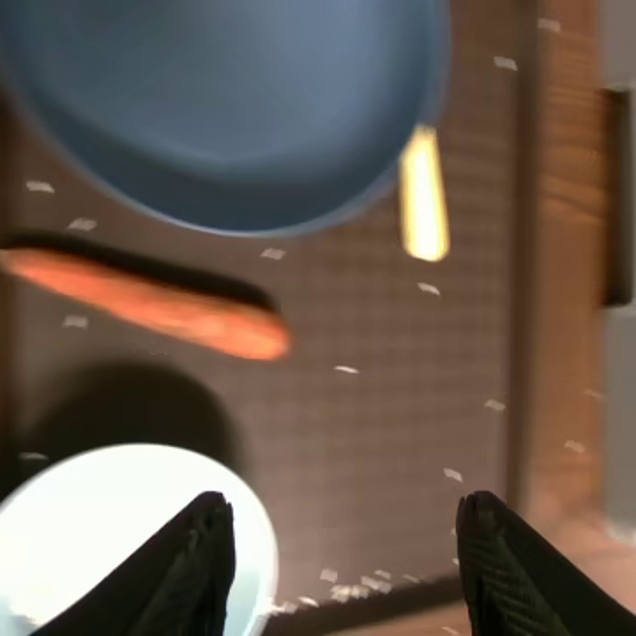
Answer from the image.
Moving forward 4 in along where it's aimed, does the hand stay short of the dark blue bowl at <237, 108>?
yes
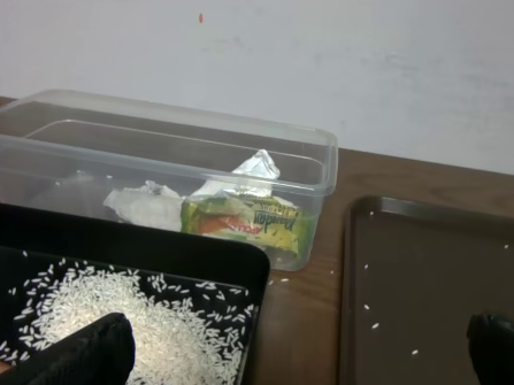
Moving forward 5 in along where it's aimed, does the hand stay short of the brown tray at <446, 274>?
yes
